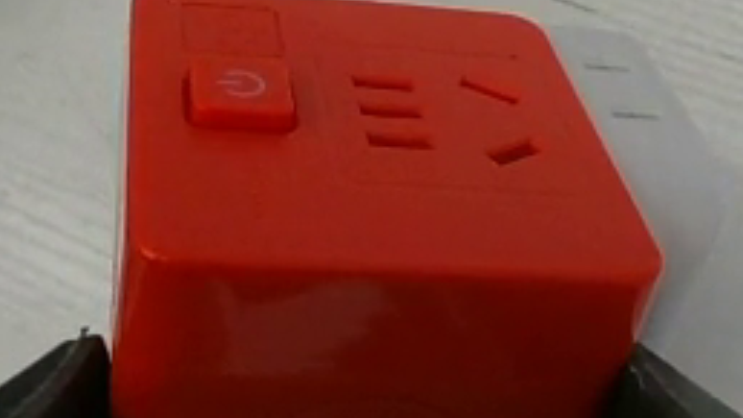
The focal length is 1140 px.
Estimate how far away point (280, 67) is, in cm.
13.6
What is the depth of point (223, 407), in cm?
12.4
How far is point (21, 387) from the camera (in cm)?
12.4
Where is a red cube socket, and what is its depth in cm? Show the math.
Pixel: (390, 258)
Edges: (120, 288), (640, 318)
Size in the image = √((640 - 120)² + (318 - 288)²) = 521 px
Real size ≈ 5.6 cm
Distance from the camera = focal length · real size / size in the image = 1140 · 5.6 / 521 = 12.3 cm
